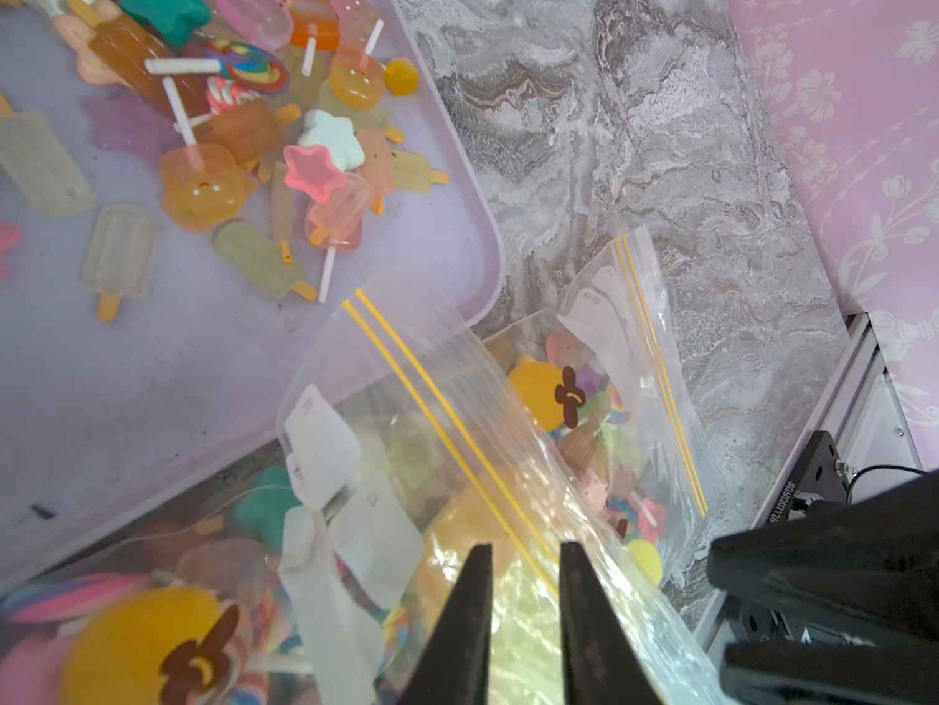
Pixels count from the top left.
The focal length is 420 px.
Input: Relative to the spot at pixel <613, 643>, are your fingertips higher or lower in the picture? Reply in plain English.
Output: In the picture, the fingertips appear higher than the spot at pixel <613, 643>.
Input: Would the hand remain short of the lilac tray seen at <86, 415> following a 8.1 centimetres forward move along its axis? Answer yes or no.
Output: No.
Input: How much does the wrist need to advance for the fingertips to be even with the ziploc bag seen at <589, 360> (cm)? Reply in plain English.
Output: In the pointing direction, the distance still to close between the jaws and the ziploc bag seen at <589, 360> is 10.4 centimetres.
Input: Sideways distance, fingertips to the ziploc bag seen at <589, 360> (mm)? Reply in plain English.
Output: The lateral shift required before the jaws line up with the ziploc bag seen at <589, 360> is 28 millimetres to the right.
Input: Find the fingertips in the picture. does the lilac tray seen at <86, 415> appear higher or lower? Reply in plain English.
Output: In the picture, the lilac tray seen at <86, 415> appears higher than the fingertips.
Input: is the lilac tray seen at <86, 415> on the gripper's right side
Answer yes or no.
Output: No.
